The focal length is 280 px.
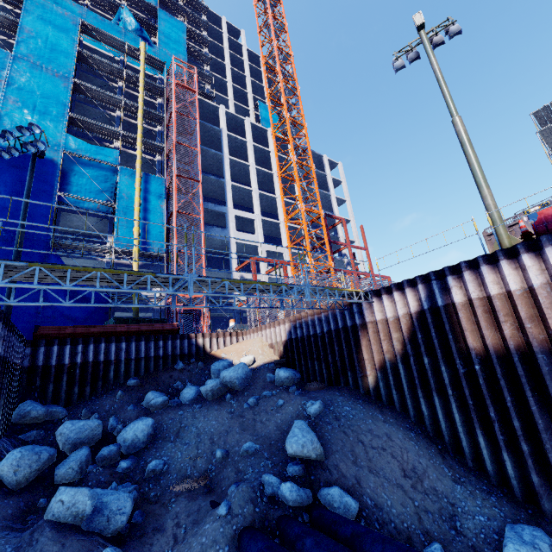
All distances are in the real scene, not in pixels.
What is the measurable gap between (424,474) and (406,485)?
692 mm

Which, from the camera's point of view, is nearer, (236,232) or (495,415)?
(495,415)

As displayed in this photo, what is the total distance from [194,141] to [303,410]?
3038 centimetres

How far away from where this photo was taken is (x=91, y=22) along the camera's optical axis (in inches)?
1276

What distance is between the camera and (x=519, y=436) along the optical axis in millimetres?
7473

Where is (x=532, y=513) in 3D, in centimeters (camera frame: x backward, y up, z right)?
(-704, -606, 655)

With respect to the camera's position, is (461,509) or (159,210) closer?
(461,509)

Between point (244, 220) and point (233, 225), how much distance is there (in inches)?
146

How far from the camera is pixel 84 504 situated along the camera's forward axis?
22.7 ft

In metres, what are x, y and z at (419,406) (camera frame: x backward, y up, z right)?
(-9.77, -4.63, 5.09)

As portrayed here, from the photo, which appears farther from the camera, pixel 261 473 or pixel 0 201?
pixel 0 201

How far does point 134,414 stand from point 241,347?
290 inches

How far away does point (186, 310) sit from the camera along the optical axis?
2447 cm

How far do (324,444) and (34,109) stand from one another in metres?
31.2

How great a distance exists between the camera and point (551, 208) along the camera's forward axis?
25.5ft

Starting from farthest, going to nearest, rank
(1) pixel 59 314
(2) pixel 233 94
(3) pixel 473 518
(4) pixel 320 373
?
(2) pixel 233 94 → (1) pixel 59 314 → (4) pixel 320 373 → (3) pixel 473 518

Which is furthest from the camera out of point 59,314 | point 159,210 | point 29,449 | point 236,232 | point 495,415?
point 236,232

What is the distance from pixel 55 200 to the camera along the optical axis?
2106 centimetres

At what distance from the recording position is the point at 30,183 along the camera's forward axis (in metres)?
15.2

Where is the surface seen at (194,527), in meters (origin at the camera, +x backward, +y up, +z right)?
(-7.17, -6.53, -2.12)

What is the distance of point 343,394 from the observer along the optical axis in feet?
38.1

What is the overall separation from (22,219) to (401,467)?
795 inches

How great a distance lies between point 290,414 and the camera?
35.4ft
